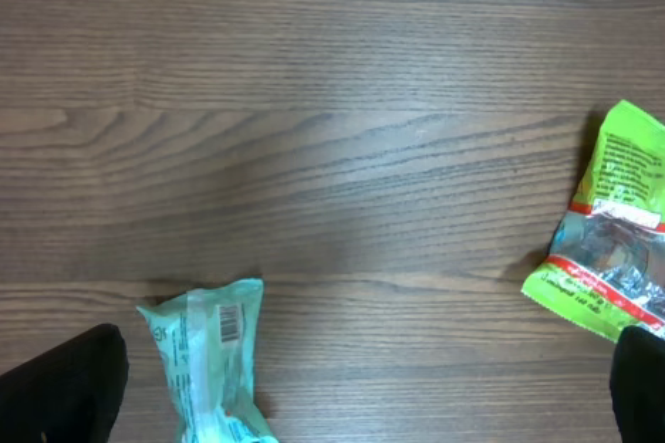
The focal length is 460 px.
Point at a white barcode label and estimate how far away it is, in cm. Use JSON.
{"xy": [229, 313], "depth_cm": 31.7}
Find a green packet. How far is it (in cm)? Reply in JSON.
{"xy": [627, 273], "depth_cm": 32.6}
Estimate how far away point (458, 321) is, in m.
0.356
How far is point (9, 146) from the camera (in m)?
0.321
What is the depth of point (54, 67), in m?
0.321
